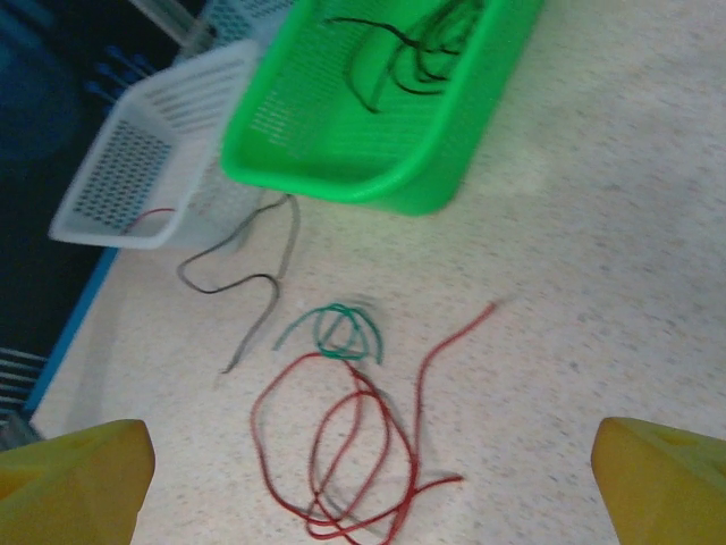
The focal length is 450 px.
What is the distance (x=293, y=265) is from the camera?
1.530ft

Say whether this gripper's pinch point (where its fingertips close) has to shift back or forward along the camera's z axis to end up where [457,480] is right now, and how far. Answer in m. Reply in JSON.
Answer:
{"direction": "forward", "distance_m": 0.195}

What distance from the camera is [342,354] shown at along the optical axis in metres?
0.382

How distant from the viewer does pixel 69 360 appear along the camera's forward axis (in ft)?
2.210

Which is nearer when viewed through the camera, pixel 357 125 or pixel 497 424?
pixel 497 424

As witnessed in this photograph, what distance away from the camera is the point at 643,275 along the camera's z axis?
0.275 m

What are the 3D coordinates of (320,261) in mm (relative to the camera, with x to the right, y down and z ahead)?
(-44, -15, 444)

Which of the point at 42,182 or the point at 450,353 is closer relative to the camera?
the point at 450,353

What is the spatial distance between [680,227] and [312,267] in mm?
304

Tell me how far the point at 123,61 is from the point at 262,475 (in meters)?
0.749

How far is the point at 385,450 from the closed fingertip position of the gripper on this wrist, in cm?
24.9

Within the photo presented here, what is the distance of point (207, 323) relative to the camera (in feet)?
1.681

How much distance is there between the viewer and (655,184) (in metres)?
0.292

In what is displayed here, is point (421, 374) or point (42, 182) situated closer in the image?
point (421, 374)

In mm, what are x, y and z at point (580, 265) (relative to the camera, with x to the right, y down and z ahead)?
(146, -8, 300)

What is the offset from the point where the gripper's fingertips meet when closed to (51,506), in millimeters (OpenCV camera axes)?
(-49, 0, -26)

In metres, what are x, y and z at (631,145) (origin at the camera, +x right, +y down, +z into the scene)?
(0.189, -0.093, 0.312)

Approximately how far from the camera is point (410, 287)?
371mm

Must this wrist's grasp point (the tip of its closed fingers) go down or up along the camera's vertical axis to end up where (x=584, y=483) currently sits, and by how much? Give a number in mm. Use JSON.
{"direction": "down", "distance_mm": 82}

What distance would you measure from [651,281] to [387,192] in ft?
0.573

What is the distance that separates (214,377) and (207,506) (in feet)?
0.404

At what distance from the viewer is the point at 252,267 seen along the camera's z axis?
1.654 ft

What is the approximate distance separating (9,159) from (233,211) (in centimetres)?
43.8

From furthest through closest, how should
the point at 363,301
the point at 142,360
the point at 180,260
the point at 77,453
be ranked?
the point at 180,260 → the point at 142,360 → the point at 363,301 → the point at 77,453

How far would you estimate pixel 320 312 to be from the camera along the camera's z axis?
1.367 feet

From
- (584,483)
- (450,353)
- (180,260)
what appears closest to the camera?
(584,483)

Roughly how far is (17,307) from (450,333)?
2.364 ft
